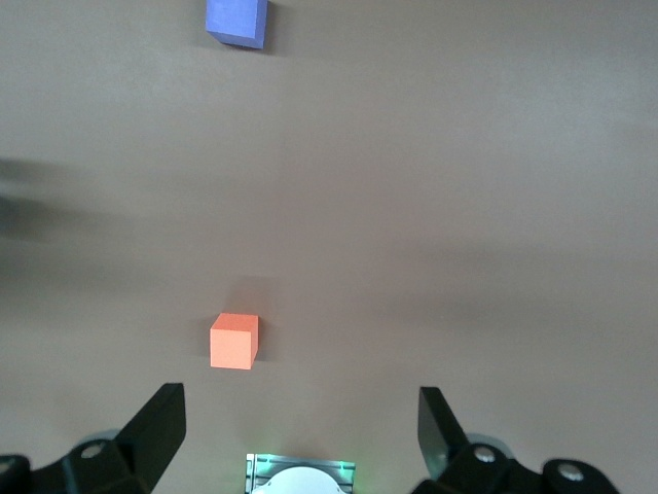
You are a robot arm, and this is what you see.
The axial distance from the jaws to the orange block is 412 mm.
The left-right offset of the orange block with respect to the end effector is 129 mm left.
